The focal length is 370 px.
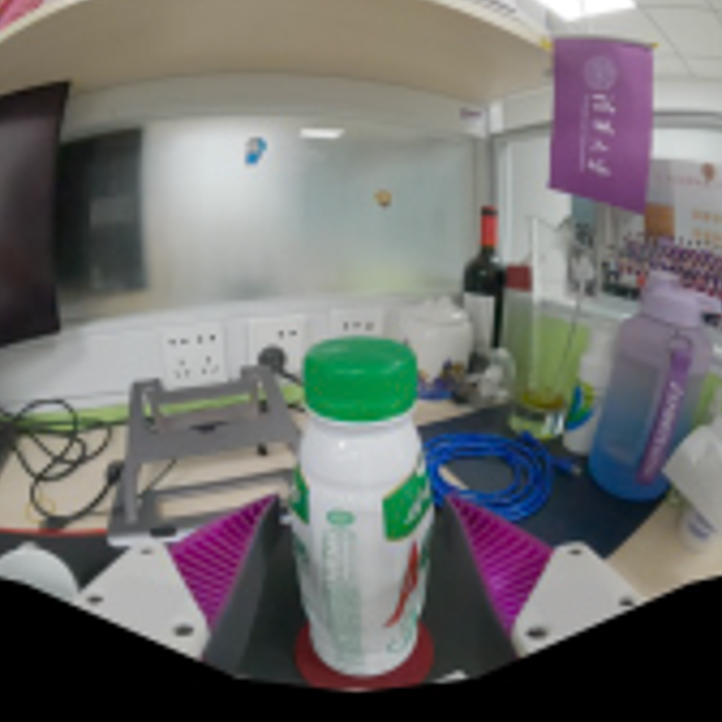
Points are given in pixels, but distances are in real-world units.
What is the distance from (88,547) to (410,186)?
622mm

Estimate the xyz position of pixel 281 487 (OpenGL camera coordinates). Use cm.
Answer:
(-8.1, -12.9, -36.1)

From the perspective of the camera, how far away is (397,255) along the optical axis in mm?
568

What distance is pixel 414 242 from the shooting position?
22.51 inches

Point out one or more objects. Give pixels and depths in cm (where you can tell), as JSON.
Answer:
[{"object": "clear plastic jug", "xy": [646, 397]}, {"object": "blue cable", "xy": [513, 466]}, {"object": "white cup", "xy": [694, 526]}, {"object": "white plastic bottle", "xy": [363, 517], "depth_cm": 10.8}]

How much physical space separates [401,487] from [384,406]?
0.027 m

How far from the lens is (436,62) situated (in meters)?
0.356

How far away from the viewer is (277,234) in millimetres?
486

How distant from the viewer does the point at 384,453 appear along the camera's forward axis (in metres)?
0.110

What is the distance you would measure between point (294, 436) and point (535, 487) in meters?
0.256

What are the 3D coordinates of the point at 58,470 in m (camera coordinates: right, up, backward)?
(-0.370, -0.138, -0.328)

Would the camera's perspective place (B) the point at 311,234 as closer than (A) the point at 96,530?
No

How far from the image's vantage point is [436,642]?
0.194m

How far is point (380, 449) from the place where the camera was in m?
0.110

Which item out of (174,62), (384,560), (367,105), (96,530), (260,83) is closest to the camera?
(384,560)

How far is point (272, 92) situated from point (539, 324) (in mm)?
478

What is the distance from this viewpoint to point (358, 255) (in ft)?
1.783

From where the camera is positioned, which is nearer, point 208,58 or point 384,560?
point 384,560
